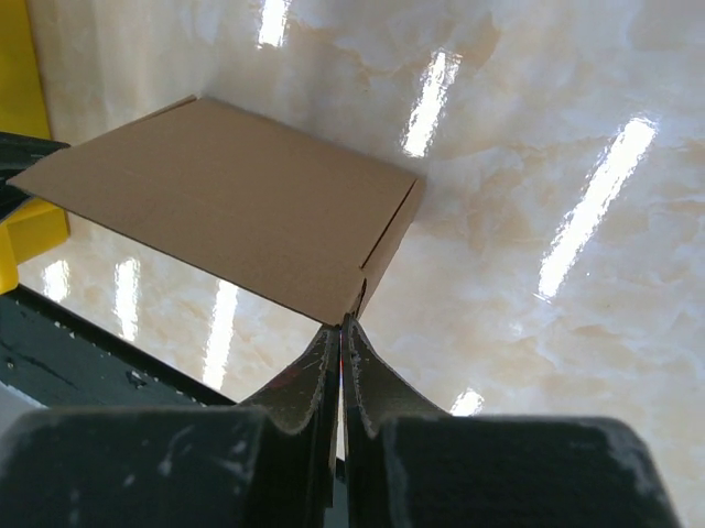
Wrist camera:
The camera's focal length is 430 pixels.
[request] Is the gripper's aim off the box located at 300,219 by no more than 1 centimetre?
[A] No
[B] Yes
[reply] [A]
[request] From the fingertips, how far forward (along the gripper axis) is the box located at 300,219?
[A] 8 centimetres
[B] 4 centimetres
[C] 18 centimetres
[D] 38 centimetres
[reply] [B]
